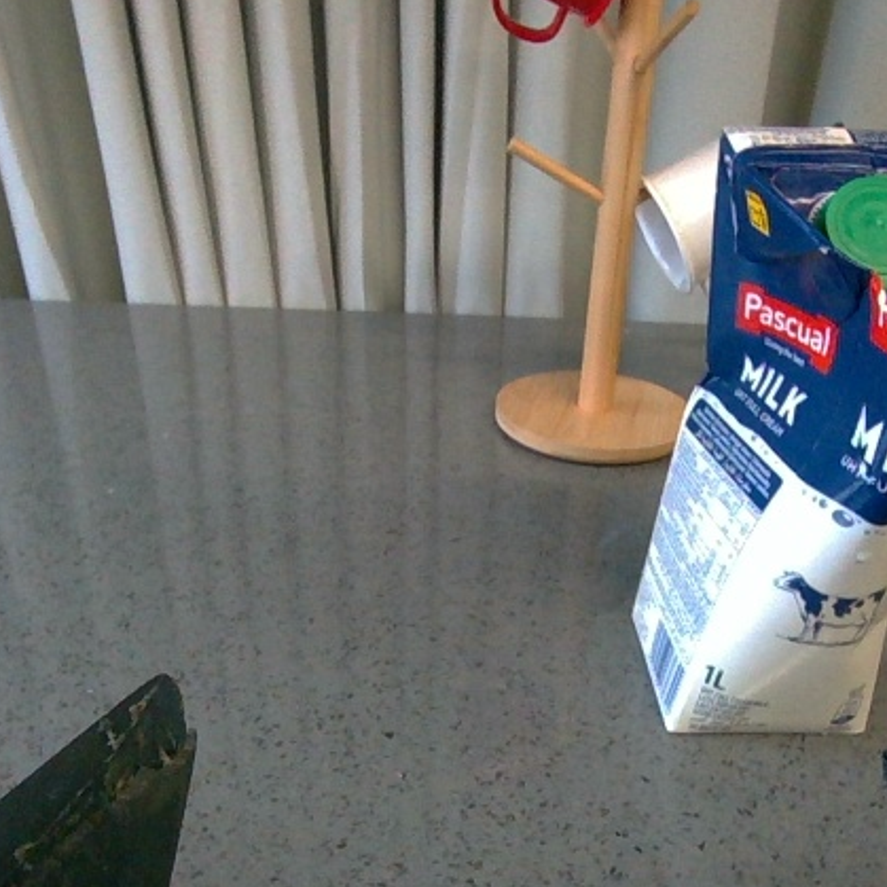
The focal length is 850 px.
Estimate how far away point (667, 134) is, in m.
0.651
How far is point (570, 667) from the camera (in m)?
0.330
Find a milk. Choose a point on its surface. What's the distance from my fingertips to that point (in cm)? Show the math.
Where the fingertips would meet: at (522, 688), depth ≈ 10.2 cm
Milk: at (803, 445), depth ≈ 24.8 cm
Forward = object depth - fingertip depth = 24.8 - 10.2 = 14.6 cm
Right of the fingertips ≈ 9.5 cm
Down from the fingertips ≈ -4.0 cm
Total distance = √(forward² + right² + down²) = √(14.6² + 9.5² + (-4.0)²) = 17.9 cm
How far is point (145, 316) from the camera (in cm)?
69.6
